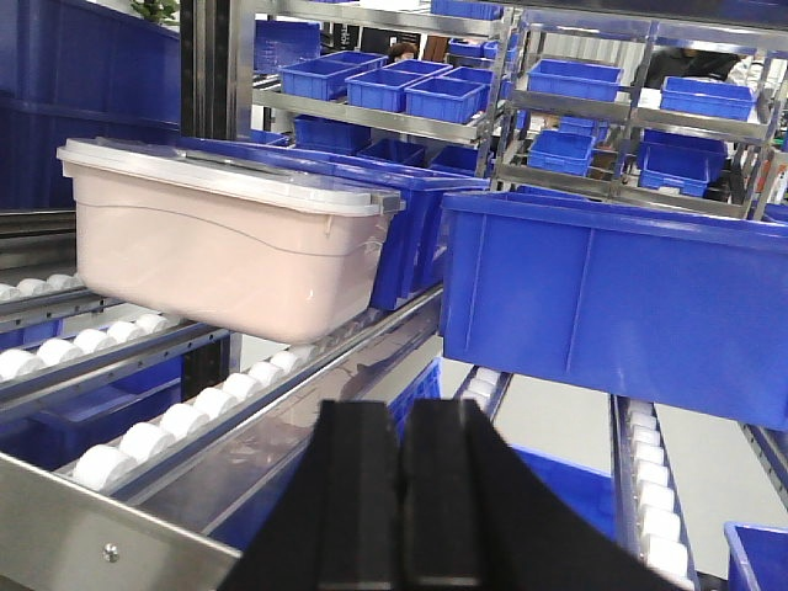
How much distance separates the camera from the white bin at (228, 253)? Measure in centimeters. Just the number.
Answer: 55.3
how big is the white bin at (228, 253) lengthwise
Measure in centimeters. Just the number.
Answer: 30.1
